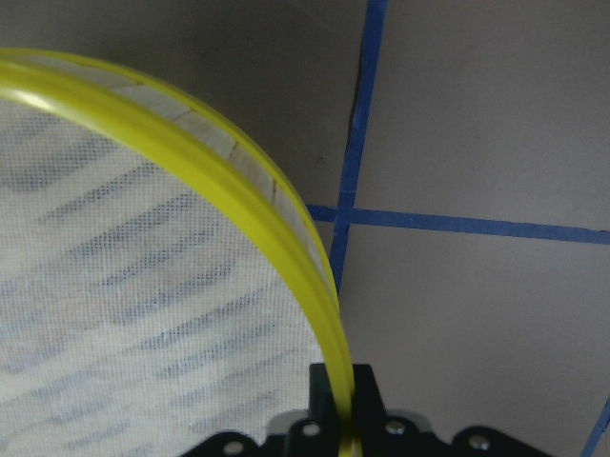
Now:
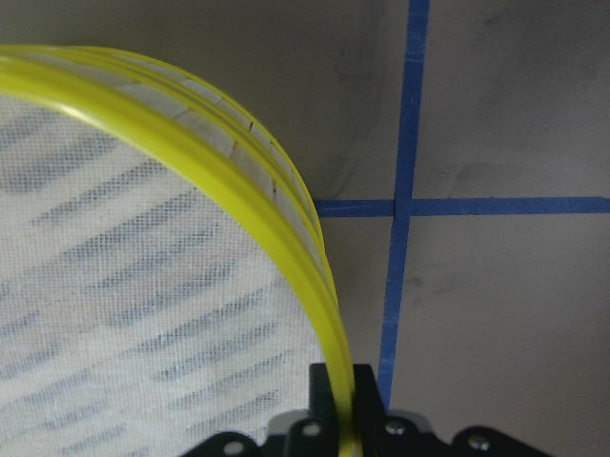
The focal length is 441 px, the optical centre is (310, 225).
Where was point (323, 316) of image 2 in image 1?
moved
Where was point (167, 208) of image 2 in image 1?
moved
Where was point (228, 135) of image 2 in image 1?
moved
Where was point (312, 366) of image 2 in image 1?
moved
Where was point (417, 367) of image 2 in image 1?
out of view
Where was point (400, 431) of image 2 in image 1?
on the gripper
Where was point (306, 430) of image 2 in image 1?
on the gripper
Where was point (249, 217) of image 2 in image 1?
moved
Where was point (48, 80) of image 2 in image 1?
moved
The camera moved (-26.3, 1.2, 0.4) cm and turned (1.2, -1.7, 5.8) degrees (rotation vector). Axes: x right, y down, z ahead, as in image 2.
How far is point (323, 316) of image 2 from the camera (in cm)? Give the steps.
In image 1: it moved, so can't triangulate
Depth by eye ~ 12.1 cm
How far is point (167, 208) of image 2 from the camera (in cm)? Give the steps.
In image 1: it moved, so can't triangulate
Depth by eye ~ 14.2 cm
